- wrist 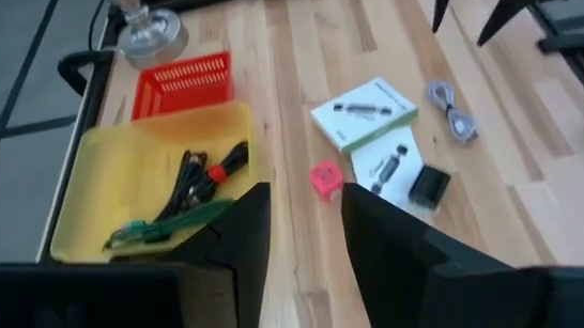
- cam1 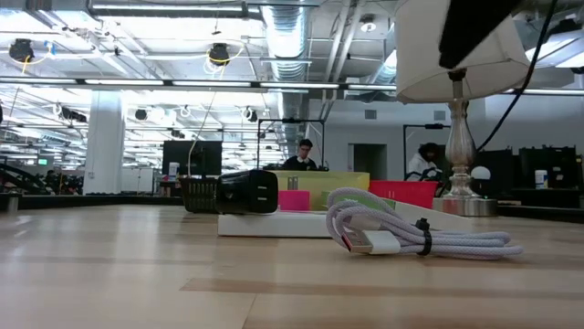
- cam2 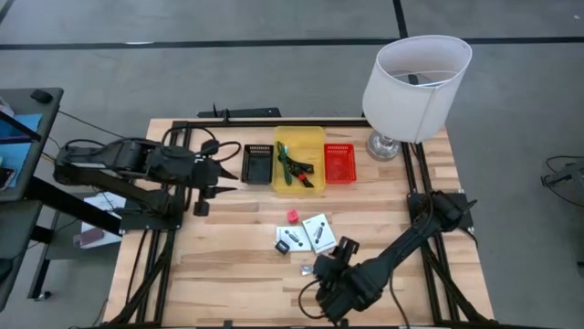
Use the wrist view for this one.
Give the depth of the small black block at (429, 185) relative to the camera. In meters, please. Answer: Around 0.373 m.
